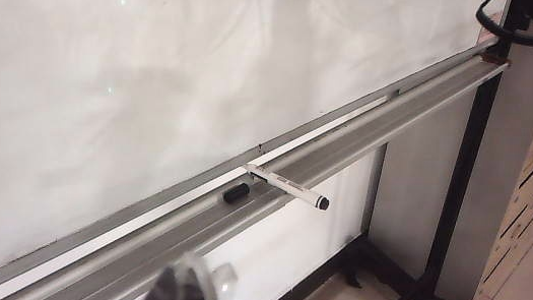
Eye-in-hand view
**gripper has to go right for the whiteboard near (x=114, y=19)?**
no

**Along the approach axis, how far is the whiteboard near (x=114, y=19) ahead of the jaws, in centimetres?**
approximately 31.4 centimetres

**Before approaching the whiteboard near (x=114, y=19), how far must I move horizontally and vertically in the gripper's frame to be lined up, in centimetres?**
left: 8.6 centimetres, then down: 5.5 centimetres

